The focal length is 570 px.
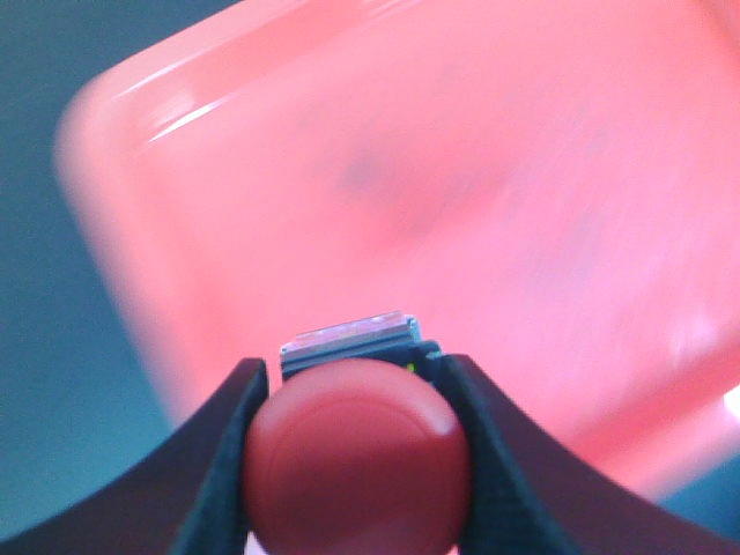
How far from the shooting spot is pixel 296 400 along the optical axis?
91 mm

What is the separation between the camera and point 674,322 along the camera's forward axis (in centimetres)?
26.9

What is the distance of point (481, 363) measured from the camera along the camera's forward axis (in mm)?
267

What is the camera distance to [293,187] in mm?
278

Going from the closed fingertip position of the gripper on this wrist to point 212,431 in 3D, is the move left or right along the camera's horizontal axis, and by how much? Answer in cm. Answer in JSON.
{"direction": "left", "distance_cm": 2.2}

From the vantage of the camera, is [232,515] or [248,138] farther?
[248,138]

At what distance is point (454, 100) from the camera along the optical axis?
11.17 inches

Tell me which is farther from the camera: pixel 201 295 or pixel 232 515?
pixel 201 295

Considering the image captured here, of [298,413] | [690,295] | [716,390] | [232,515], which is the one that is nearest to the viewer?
[232,515]

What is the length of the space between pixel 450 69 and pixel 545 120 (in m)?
0.053

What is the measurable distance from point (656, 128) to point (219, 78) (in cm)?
21.2

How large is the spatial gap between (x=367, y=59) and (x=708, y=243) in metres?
0.187

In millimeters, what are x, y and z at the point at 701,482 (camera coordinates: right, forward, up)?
(152, 257, -102)

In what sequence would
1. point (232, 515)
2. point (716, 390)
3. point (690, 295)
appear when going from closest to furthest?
point (232, 515), point (716, 390), point (690, 295)

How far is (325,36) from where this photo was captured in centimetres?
28.0

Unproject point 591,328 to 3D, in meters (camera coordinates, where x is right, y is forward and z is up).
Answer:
(0.108, 0.269, -0.036)

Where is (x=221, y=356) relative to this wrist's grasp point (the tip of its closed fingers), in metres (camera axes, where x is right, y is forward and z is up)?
(-0.064, 0.146, -0.018)

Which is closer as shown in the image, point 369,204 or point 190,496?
point 190,496

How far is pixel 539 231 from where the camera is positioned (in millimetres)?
275

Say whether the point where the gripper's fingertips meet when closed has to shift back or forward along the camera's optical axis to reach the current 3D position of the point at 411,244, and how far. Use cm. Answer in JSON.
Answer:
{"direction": "forward", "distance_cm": 15.4}

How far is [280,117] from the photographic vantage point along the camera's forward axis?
0.283 metres

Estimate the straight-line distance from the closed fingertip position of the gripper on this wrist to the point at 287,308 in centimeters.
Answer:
15.4

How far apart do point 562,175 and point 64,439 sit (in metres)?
0.266

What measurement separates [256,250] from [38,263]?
10.4 centimetres

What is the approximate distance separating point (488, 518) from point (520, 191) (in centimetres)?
22.9

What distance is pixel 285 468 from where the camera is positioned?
0.077 metres

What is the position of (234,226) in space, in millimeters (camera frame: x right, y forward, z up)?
(-61, 276, 13)
